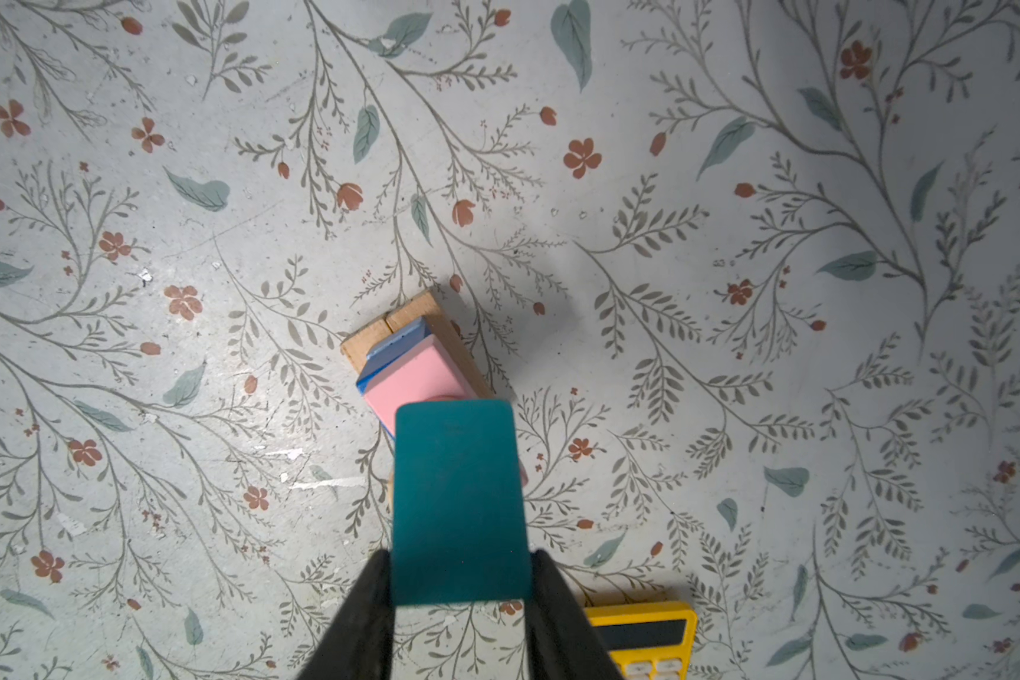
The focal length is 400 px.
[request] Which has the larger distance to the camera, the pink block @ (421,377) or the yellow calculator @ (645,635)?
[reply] yellow calculator
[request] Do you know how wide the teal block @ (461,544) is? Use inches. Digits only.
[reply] 1.1
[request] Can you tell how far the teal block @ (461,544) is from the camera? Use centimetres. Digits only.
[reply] 8.4
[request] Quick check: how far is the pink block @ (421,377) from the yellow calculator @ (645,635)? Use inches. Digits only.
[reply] 8.9
